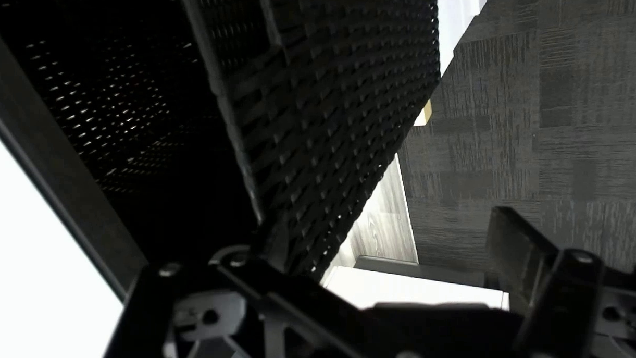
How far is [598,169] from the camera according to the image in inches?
47.99

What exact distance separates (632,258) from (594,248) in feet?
0.37

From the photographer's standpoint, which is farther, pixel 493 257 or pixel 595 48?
pixel 595 48

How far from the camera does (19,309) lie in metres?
0.16

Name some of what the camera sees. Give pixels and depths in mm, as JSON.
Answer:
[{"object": "basket", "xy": [345, 112], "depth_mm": 228}]

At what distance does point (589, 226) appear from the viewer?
1331mm

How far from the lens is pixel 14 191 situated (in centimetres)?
13.8

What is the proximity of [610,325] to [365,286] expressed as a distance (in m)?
1.79

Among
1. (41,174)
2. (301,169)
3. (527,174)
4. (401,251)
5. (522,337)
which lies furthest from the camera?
(401,251)

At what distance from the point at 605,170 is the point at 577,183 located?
8.7 centimetres

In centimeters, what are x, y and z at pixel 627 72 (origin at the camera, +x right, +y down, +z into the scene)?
(84.7, -29.1, 105.5)

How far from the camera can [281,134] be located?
0.18 meters

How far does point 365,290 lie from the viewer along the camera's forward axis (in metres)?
1.81

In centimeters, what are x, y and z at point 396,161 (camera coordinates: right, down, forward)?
(31.6, -6.9, 154.1)

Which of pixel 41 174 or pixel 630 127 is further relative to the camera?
pixel 630 127

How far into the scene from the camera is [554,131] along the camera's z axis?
1.22m

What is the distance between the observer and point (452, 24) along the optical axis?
2.039 ft

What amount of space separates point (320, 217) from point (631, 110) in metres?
1.27
